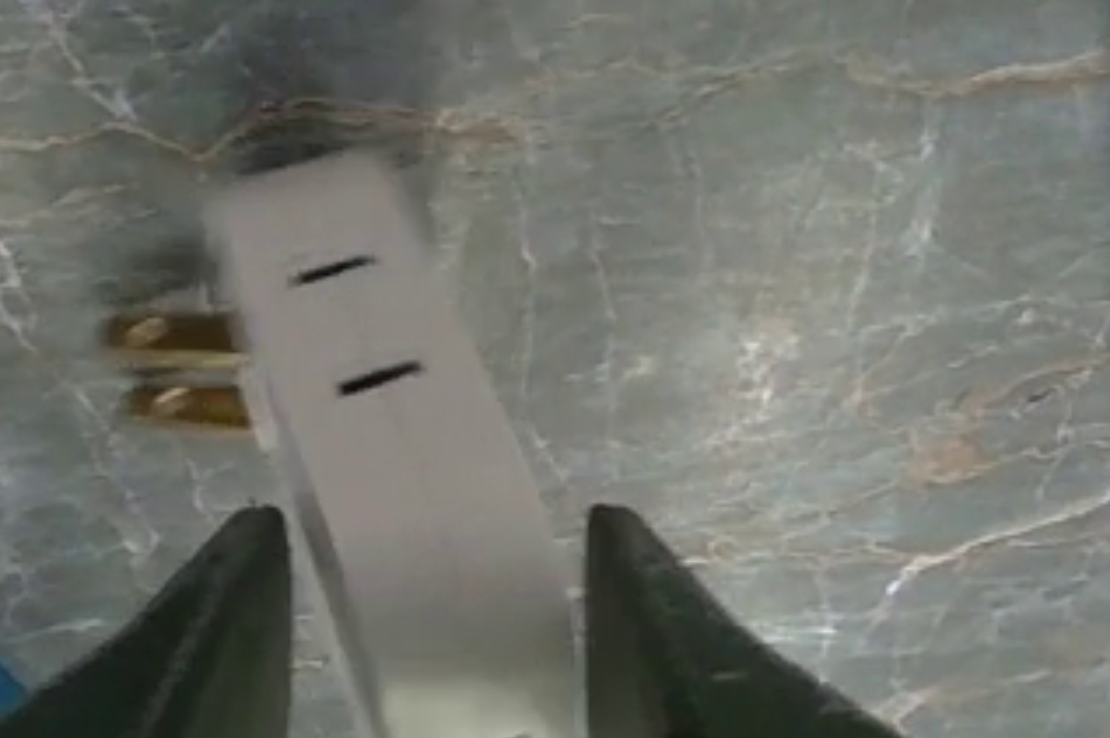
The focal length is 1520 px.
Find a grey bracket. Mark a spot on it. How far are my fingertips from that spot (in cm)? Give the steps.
Where the fingertips would meet: at (430, 541), depth ≈ 14.9 cm
Grey bracket: at (432, 557), depth ≈ 12.9 cm
Forward = object depth − fingertip depth = 12.9 − 14.9 = -2.0 cm
Right of the fingertips ≈ 0.0 cm
Down from the fingertips ≈ -0.1 cm
Distance = √(forward² + right² + down²) = √((-2.0)² + 0.0² + (-0.1)²) = 2.0 cm
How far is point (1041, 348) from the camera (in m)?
0.192
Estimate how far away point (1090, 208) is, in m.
0.172
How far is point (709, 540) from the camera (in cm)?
21.6
